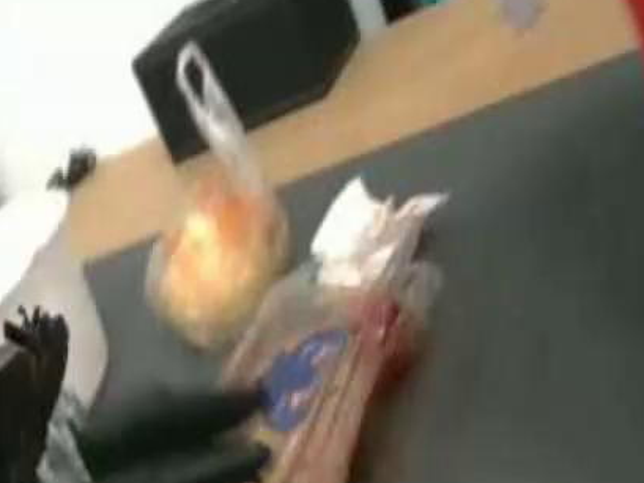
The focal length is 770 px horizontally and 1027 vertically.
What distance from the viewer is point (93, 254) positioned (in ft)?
2.61

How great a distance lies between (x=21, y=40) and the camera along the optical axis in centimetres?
103.7

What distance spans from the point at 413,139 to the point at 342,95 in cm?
18.4

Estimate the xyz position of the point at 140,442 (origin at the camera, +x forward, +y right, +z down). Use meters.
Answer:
(0.268, -0.064, 0.054)

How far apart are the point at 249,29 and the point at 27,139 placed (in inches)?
19.45

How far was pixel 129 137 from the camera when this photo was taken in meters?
1.05

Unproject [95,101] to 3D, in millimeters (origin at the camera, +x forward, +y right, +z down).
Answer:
(1038, -301, -138)

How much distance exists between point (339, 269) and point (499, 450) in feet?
0.54

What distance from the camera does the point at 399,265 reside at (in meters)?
0.43

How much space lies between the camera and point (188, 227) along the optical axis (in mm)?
509

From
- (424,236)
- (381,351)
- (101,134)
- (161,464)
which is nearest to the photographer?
(161,464)

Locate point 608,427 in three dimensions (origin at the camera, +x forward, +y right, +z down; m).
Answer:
(0.292, 0.111, 0.054)

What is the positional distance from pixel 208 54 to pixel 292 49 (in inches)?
3.49

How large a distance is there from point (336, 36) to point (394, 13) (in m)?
0.21

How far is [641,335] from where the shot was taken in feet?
1.04

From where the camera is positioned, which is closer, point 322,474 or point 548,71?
point 322,474

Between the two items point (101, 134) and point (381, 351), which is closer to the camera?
point (381, 351)

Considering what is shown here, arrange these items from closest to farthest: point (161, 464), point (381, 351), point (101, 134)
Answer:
point (161, 464)
point (381, 351)
point (101, 134)

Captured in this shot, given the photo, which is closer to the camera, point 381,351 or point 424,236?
point 381,351

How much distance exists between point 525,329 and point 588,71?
208 mm

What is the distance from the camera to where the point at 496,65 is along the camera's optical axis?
24.46 inches

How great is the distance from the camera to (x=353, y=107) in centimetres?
71.0

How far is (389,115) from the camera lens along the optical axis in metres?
0.66
